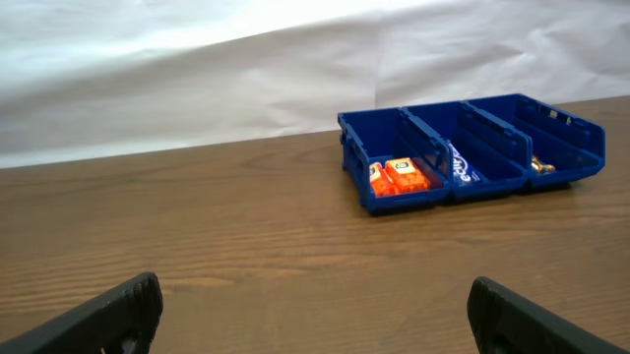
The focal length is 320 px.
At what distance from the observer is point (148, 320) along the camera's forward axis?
9.4 centimetres

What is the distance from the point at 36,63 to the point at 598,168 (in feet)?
2.74

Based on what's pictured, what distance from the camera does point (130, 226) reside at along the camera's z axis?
16.28 inches

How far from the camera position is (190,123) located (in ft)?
1.95

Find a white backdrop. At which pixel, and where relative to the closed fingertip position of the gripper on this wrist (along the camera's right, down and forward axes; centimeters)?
[198, 59], offset (-18.7, -23.7, 44.3)

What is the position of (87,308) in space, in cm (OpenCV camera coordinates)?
(-5.2, 3.1, 7.4)

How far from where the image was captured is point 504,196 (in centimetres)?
41.5

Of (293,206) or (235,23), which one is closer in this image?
(293,206)

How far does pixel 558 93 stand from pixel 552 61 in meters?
0.08

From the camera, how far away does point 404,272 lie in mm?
318

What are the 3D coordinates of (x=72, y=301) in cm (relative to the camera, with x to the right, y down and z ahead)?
(-23.6, 12.3, 31.6)

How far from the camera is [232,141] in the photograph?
61.9 centimetres

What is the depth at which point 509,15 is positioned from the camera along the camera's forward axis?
1.819 ft

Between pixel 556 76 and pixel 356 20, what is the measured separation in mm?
437

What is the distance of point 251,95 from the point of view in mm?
577

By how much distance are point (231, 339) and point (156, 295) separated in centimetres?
20.0

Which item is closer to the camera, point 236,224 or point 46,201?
point 236,224

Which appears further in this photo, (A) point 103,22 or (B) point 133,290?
(A) point 103,22
